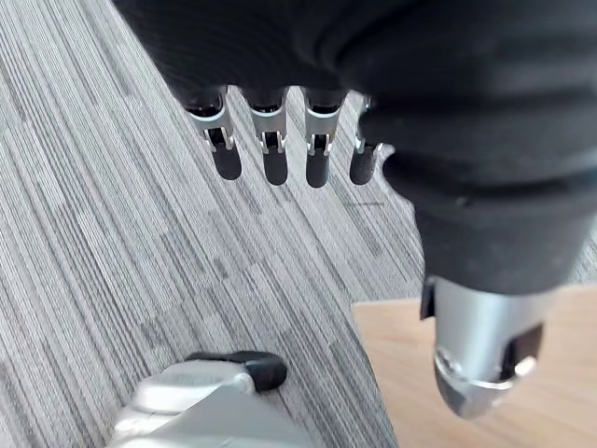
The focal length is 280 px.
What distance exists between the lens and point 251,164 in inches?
25.85

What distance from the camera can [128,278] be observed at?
20.79 inches

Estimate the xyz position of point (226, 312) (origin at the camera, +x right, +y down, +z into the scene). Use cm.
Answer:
(-15.9, 15.8, 55.8)

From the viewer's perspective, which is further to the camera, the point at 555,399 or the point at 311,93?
the point at 555,399

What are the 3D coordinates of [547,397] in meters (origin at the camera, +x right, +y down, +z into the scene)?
(0.197, 0.136, 0.231)

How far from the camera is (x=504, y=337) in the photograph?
0.169 feet

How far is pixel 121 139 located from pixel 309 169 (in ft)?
1.900

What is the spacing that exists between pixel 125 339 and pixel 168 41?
0.575m

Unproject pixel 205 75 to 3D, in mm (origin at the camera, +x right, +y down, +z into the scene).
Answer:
(-26, -41, 74)

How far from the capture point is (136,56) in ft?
2.132

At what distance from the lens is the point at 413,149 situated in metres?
0.050

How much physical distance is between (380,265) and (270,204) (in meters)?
0.297

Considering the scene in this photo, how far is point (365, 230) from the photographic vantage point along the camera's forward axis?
69.2 centimetres

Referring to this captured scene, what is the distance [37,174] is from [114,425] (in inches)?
18.62

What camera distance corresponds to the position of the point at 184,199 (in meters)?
0.594

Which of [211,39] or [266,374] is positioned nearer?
[211,39]

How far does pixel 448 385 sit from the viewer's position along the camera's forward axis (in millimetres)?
64

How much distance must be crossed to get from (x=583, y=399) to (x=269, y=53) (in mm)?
301

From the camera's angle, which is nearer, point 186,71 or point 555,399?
point 186,71

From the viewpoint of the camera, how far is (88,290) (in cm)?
50.6

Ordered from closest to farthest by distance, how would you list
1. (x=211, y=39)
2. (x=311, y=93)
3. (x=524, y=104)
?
(x=524, y=104)
(x=211, y=39)
(x=311, y=93)

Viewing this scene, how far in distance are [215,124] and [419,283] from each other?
66.9 centimetres

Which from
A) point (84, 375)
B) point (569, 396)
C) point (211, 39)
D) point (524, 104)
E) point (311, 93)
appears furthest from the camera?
point (84, 375)
